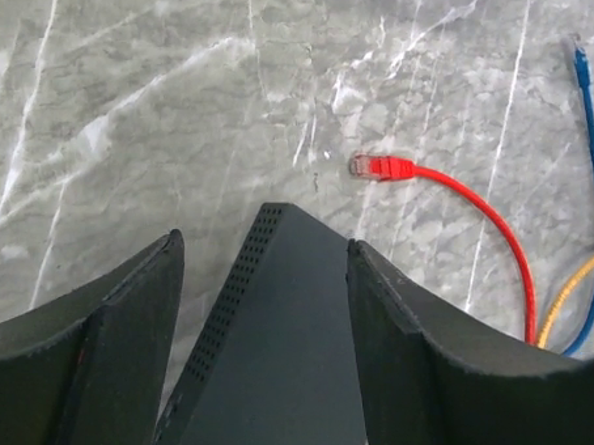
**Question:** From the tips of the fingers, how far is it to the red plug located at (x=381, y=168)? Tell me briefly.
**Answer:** 15.3 cm.

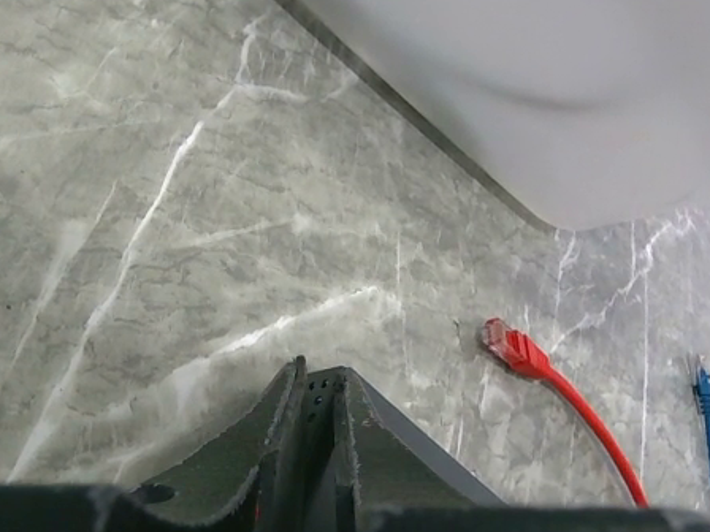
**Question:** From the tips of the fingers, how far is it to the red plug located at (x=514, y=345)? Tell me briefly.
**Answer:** 13.7 cm.

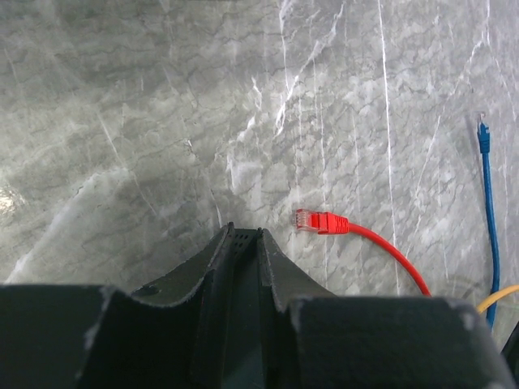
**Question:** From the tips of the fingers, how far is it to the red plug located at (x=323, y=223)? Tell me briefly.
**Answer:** 7.0 cm.

